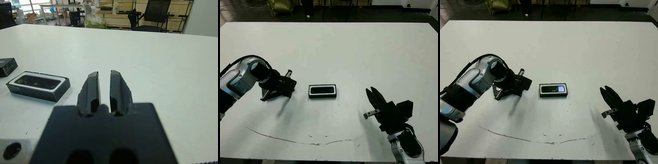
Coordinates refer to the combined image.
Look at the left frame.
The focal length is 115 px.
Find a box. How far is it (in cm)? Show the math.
Pixel: (40, 90)
Endpoints: (9, 81), (66, 90)
Size in the image = sqrt((66 - 9)^2 + (90 - 81)^2) = 58 px
Physical size ≈ 10.9 cm
Distance from the camera = focal length * physical size / size in the image = 115 * 10.9 / 58 = 21.6 cm
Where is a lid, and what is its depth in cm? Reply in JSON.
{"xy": [1, 66], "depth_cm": 26.2}
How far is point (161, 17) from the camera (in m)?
1.947
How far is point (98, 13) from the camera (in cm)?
244.7
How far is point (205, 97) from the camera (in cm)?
21.1
